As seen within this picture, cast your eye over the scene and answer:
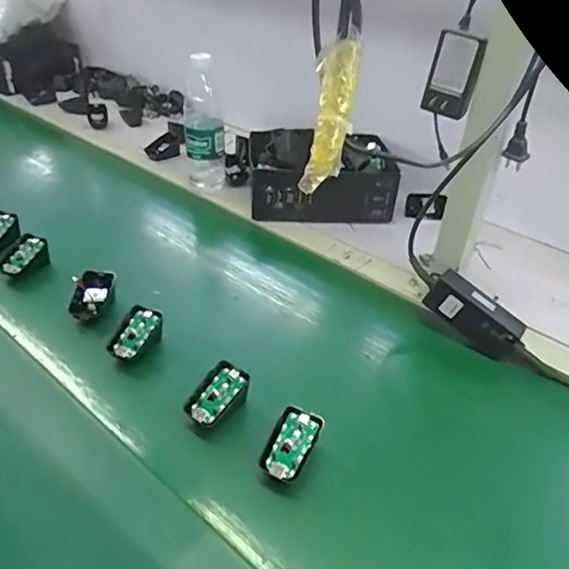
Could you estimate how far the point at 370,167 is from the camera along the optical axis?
921 mm

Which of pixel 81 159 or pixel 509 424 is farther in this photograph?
pixel 81 159

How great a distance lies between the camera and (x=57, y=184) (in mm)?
1282

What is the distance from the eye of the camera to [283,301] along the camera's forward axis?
2.346 ft

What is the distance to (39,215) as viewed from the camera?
1.32 meters

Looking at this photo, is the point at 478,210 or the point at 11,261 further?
the point at 11,261

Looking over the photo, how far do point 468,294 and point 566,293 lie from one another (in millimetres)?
220

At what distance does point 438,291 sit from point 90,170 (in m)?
0.94

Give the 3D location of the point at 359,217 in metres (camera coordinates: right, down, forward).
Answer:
(0.127, -0.113, 0.880)

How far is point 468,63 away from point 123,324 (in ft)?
1.58

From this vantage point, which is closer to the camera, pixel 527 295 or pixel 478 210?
pixel 478 210

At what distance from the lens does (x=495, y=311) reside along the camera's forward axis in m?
0.62

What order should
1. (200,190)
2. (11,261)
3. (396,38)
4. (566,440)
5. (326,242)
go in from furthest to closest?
(396,38), (200,190), (326,242), (11,261), (566,440)

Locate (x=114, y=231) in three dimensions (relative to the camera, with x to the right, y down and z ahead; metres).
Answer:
(-0.451, -0.141, 1.387)

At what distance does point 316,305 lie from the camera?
2.324ft

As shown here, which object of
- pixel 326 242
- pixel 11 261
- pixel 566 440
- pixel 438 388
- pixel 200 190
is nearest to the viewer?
pixel 566 440

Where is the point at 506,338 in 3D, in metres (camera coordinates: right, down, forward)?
(0.262, 0.064, 0.619)

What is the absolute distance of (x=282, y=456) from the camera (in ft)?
1.62

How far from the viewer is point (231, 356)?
2.128ft

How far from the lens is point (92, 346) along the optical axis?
2.121 ft

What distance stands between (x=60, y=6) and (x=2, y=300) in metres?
1.15

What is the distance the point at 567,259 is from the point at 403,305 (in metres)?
0.29

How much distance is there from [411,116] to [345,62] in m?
1.11
